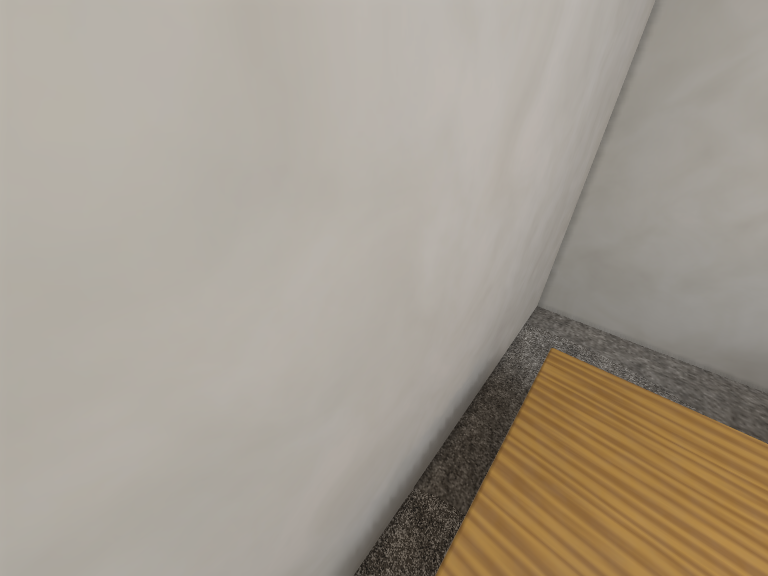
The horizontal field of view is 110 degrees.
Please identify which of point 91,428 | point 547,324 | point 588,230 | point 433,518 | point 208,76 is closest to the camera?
point 208,76

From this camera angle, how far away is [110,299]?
208mm

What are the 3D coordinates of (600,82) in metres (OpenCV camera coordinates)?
(0.915, -0.869, 1.144)

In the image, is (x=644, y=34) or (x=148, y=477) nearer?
(x=148, y=477)

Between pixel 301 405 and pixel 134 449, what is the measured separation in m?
0.204

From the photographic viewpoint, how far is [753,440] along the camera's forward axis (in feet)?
3.323

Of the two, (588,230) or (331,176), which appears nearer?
(331,176)

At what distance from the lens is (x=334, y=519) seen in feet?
2.328

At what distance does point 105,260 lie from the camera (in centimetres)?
19.7

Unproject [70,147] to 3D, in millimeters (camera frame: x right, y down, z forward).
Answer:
(-193, -87, 167)

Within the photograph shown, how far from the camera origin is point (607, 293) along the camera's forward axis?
207.3 cm

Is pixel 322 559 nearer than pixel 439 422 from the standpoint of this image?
Yes

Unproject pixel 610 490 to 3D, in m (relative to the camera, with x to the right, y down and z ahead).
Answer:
(0.742, 0.664, 0.887)

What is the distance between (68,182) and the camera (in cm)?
17.1

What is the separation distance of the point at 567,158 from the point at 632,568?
142.6cm

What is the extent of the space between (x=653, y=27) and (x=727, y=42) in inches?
12.78

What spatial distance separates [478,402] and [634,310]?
4.640ft

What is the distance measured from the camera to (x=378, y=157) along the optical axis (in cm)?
36.0

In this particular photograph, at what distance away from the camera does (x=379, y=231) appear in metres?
0.418

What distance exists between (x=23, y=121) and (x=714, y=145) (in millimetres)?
2457

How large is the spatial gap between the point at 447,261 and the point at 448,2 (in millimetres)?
432

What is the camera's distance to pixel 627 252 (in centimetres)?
188.8

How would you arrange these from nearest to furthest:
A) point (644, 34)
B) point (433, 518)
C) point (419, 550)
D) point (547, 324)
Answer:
1. point (419, 550)
2. point (433, 518)
3. point (644, 34)
4. point (547, 324)
